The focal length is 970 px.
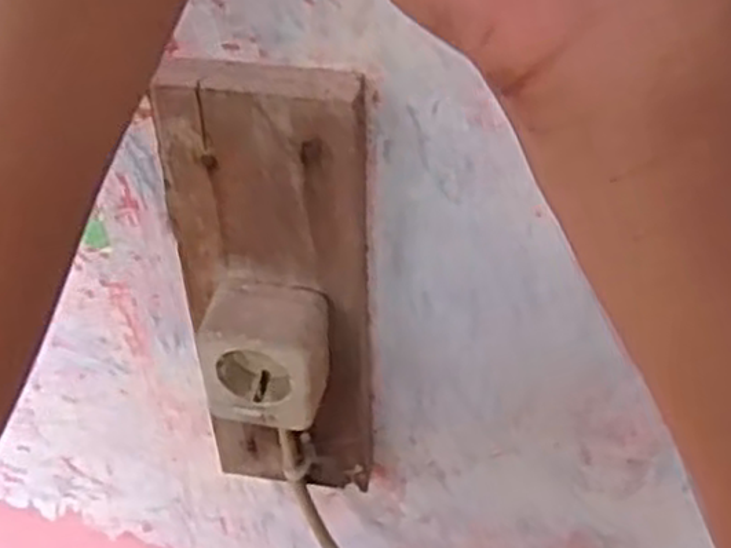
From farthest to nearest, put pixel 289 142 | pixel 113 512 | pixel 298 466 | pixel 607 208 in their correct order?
pixel 113 512
pixel 298 466
pixel 289 142
pixel 607 208

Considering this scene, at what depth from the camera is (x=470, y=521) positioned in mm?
641

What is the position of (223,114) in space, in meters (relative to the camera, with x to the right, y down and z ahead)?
(-0.061, -0.069, 0.421)

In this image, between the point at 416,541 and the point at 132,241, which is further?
the point at 416,541

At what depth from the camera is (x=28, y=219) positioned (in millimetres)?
239

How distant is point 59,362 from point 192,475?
12.5 centimetres

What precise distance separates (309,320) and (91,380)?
20.3cm

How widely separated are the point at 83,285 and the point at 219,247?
0.381 feet

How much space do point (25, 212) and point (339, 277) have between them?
0.252 metres

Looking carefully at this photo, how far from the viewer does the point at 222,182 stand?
449 millimetres

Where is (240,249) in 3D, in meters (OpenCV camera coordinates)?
(-0.061, -0.012, 0.476)

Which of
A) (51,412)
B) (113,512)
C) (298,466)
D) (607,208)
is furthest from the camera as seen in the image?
(113,512)

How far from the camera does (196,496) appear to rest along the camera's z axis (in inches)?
26.67

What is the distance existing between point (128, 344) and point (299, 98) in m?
0.239

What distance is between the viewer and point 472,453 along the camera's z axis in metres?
0.589

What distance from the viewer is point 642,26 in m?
0.187

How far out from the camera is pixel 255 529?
69.5 cm

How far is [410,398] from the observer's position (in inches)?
22.24

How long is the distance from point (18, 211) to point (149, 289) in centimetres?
31.1

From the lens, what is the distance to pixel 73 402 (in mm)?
628

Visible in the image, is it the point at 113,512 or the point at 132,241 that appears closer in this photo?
the point at 132,241

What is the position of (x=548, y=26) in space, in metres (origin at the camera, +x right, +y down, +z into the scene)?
(0.036, -0.048, 0.190)

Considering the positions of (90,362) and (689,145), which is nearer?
(689,145)
